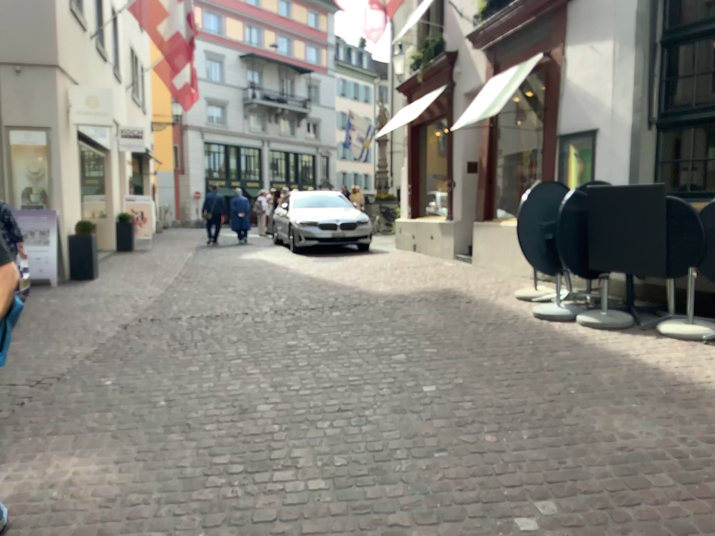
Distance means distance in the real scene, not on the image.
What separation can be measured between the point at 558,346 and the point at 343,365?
166 cm

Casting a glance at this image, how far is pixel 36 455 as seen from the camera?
9.97 ft

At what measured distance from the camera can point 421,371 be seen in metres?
4.10

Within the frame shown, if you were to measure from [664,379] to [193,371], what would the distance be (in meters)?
3.20

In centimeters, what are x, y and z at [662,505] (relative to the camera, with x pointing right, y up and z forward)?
(121, -92, 230)

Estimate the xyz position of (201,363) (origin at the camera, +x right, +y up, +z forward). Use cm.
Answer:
(-117, -74, 459)

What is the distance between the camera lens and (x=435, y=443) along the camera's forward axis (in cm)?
294

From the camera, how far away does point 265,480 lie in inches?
105

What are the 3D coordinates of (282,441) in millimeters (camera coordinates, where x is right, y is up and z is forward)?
(-361, -899, 3074)

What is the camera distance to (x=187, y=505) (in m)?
2.51

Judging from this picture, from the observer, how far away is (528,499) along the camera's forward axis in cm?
239

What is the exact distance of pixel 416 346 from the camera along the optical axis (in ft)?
15.6

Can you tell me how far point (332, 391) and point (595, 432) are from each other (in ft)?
5.20

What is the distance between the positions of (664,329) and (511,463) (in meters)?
2.85

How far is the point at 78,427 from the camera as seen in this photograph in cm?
339

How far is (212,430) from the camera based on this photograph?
10.7 feet
